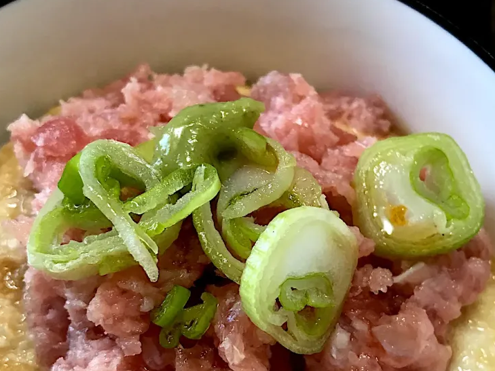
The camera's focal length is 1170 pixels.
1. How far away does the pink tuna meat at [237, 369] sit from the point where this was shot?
19.4cm
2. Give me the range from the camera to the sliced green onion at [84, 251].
19.9cm
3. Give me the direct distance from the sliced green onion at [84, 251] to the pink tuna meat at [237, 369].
3.3cm
